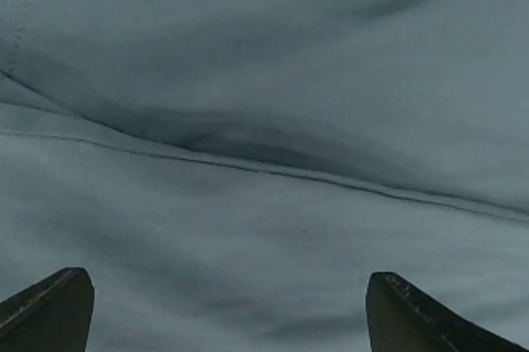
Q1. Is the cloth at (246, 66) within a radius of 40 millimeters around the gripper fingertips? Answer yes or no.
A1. no

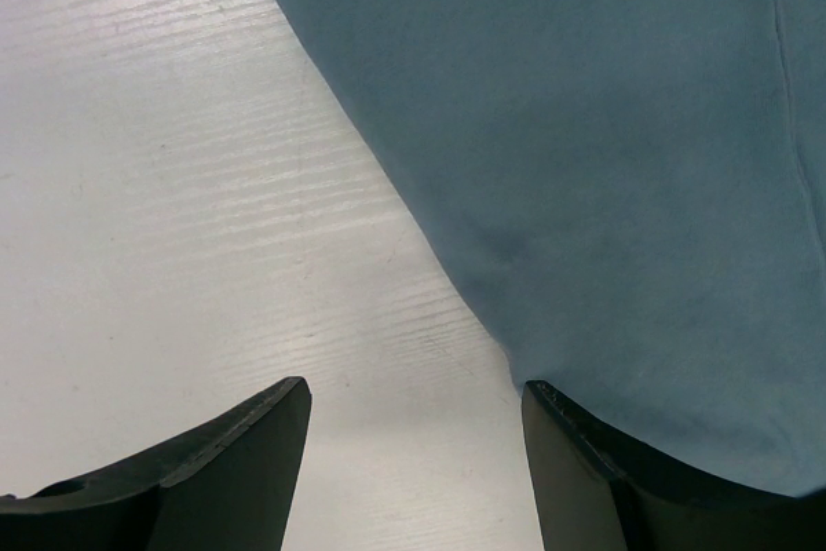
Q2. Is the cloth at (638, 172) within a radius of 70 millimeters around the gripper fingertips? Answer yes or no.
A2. no

